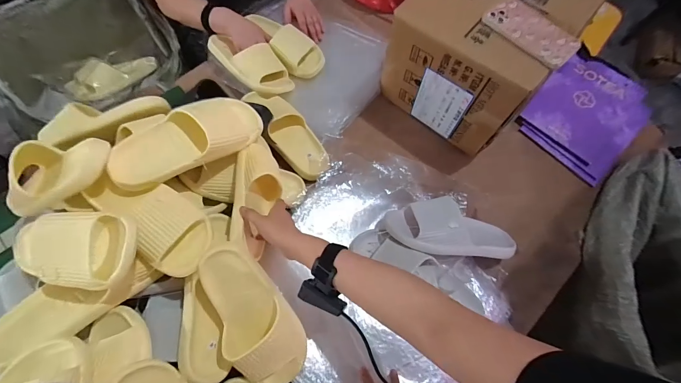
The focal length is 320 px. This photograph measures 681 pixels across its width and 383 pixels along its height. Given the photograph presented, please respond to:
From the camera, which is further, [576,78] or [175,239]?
[576,78]

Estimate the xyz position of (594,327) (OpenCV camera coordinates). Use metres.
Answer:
(0.471, 0.252, 0.587)

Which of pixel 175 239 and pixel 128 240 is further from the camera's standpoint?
pixel 175 239

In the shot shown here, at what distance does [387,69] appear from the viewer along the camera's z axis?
681 mm

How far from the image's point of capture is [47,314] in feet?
1.422

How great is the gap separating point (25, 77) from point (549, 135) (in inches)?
54.44

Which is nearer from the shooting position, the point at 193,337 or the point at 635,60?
the point at 193,337

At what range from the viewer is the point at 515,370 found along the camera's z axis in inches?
10.07

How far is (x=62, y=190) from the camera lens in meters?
0.474

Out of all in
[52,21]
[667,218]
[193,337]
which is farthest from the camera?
[52,21]

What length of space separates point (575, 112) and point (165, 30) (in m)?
1.108

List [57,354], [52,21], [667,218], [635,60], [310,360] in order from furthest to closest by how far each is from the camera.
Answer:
[635,60] → [52,21] → [667,218] → [310,360] → [57,354]

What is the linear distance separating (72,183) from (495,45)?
69.9 centimetres

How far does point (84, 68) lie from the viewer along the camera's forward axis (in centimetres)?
88.1

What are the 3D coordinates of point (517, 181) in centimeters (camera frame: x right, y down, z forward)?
(35.9, -2.0, 64.2)

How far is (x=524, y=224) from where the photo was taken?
0.650 metres

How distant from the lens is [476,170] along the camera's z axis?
684 mm

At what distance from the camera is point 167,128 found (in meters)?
0.525

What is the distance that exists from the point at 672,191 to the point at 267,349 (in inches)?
30.61

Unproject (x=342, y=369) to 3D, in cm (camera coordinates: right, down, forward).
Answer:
(0.3, 29.9, 53.2)

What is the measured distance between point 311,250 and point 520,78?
16.69 inches

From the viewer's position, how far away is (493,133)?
2.052 ft

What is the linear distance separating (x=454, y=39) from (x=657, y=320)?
2.807ft
